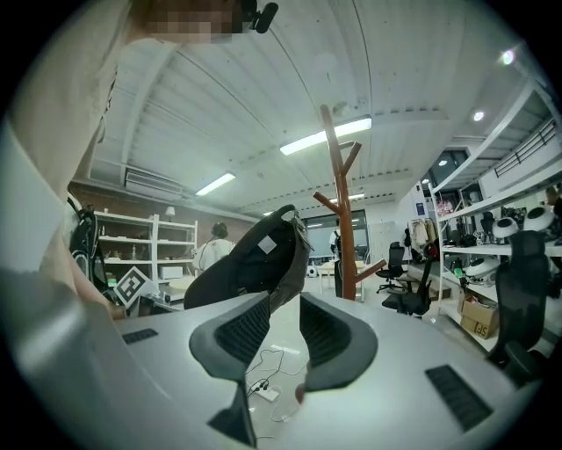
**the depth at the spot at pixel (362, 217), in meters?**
Around 4.844 meters.

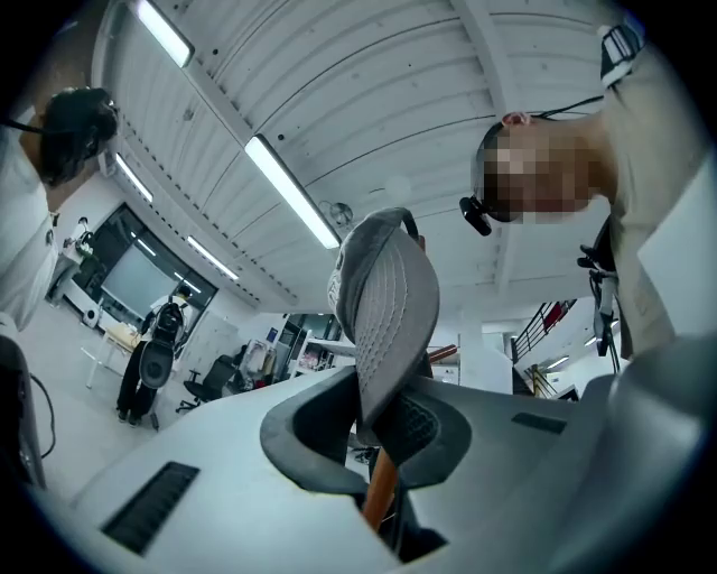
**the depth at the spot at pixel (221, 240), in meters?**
Around 2.451 meters.

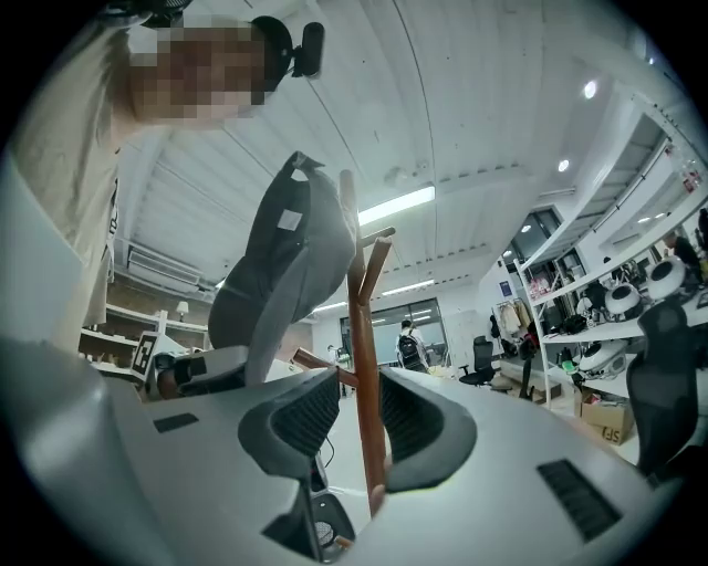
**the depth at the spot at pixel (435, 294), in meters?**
Around 4.872 meters.

